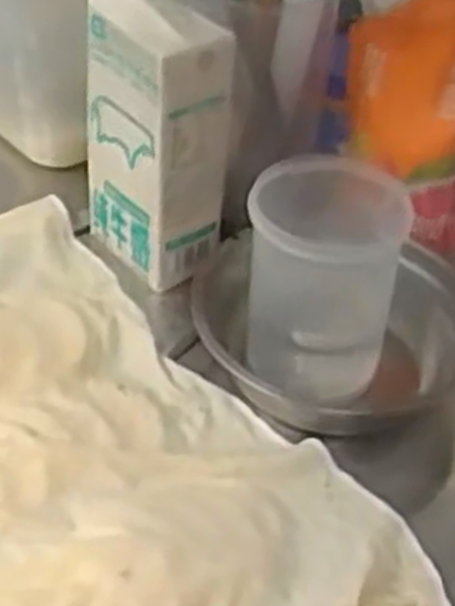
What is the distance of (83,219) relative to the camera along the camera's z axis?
32.04 inches

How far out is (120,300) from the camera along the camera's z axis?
73.1 centimetres

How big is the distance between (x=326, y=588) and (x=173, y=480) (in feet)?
0.367

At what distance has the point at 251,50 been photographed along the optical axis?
0.672 meters

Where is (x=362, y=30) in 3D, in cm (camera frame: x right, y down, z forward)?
(9.2, -18.6, 68.5)

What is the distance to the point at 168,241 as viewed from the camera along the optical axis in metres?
0.719

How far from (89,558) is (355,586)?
14.2 cm

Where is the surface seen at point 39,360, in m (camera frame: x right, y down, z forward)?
(-0.125, 0.038, 0.658)

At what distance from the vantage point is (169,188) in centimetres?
68.6

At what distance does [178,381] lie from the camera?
668 millimetres

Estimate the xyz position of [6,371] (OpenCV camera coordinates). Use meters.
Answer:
(-0.145, 0.045, 0.649)

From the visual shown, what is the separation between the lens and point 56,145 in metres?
0.830

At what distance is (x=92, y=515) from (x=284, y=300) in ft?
0.661

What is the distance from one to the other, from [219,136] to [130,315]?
0.485 feet

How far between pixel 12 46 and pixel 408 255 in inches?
14.38

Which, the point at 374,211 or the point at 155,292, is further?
the point at 155,292

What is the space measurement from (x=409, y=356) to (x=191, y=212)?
0.591 ft

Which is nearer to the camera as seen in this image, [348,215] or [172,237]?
[348,215]

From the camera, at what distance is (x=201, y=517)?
56.9 centimetres

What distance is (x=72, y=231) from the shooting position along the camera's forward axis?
78.1cm
